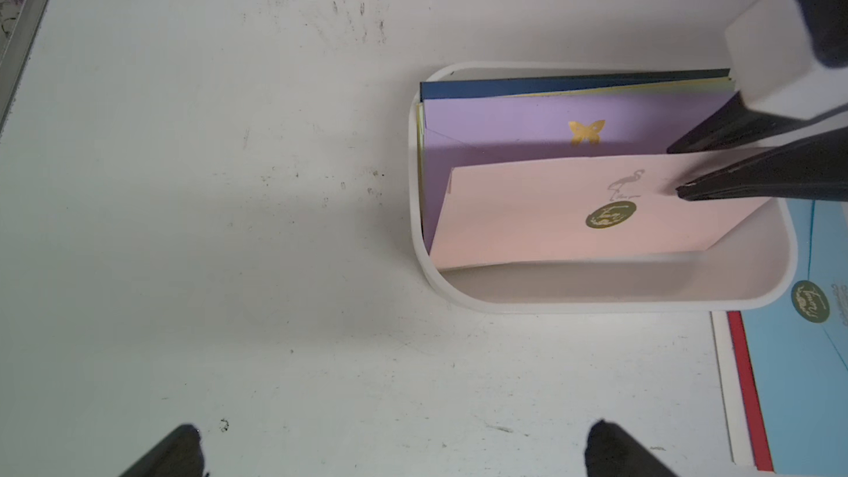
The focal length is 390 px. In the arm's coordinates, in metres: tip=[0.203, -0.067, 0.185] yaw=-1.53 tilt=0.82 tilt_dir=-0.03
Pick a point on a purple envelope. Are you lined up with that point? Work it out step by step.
Purple envelope: pixel (486, 129)
Going straight down, the gripper lands at: (383, 400)
Offset right in the image ≈ 0.059 m
Offset up in the image ≈ 0.149 m
Image right, in the arm's axes = (cos(yaw), sin(yaw)) = (cos(-1.53), sin(-1.53)) = (0.041, -0.999)
Image up, in the arm's axes = (-sin(yaw), cos(yaw)) = (0.999, 0.041)
Move = offset right × image right + offset up × image up = 0.059 × (0.041, -0.999) + 0.149 × (0.999, 0.041) = (0.151, -0.053) m
Goal = tip + move = (0.203, -0.067) + (0.151, -0.053) = (0.354, -0.120) m
Distance to move = √(0.151² + (-0.053)²) = 0.160 m
Lined up (within 0.02 m)? 0.160 ≥ 0.02, so no
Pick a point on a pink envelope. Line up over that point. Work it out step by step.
Pink envelope: pixel (567, 209)
Going straight down, the gripper lands at: (383, 400)
Offset right in the image ≈ 0.104 m
Offset up in the image ≈ 0.100 m
Image right, in the arm's axes = (cos(yaw), sin(yaw)) = (cos(-1.53), sin(-1.53)) = (0.041, -0.999)
Image up, in the arm's axes = (-sin(yaw), cos(yaw)) = (0.999, 0.041)
Move = offset right × image right + offset up × image up = 0.104 × (0.041, -0.999) + 0.100 × (0.999, 0.041) = (0.104, -0.100) m
Goal = tip + move = (0.203, -0.067) + (0.104, -0.100) = (0.307, -0.167) m
Distance to move = √(0.104² + (-0.100)²) = 0.144 m
Lined up before the move (within 0.02 m)? 0.144 ≥ 0.02, so no
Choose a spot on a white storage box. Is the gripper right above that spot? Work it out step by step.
White storage box: pixel (730, 277)
Going straight down, the gripper lands at: (383, 400)
Offset right in the image ≈ 0.240 m
Offset up in the image ≈ 0.074 m
Image right, in the arm's axes = (cos(yaw), sin(yaw)) = (cos(-1.53), sin(-1.53)) = (0.041, -0.999)
Image up, in the arm's axes = (-sin(yaw), cos(yaw)) = (0.999, 0.041)
Move = offset right × image right + offset up × image up = 0.240 × (0.041, -0.999) + 0.074 × (0.999, 0.041) = (0.084, -0.237) m
Goal = tip + move = (0.203, -0.067) + (0.084, -0.237) = (0.287, -0.304) m
Distance to move = √(0.084² + (-0.237)²) = 0.251 m
Lined up (within 0.02 m)? 0.251 ≥ 0.02, so no
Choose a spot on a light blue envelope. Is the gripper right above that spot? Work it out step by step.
Light blue envelope: pixel (830, 400)
Going straight down, the gripper lands at: (383, 400)
Offset right in the image ≈ 0.319 m
Offset up in the image ≈ -0.002 m
Image right, in the arm's axes = (cos(yaw), sin(yaw)) = (cos(-1.53), sin(-1.53)) = (0.041, -0.999)
Image up, in the arm's axes = (-sin(yaw), cos(yaw)) = (0.999, 0.041)
Move = offset right × image right + offset up × image up = 0.319 × (0.041, -0.999) + (-0.002) × (0.999, 0.041) = (0.011, -0.319) m
Goal = tip + move = (0.203, -0.067) + (0.011, -0.319) = (0.214, -0.386) m
Distance to move = √(0.011² + (-0.319)²) = 0.319 m
Lined up (within 0.02 m)? 0.319 ≥ 0.02, so no
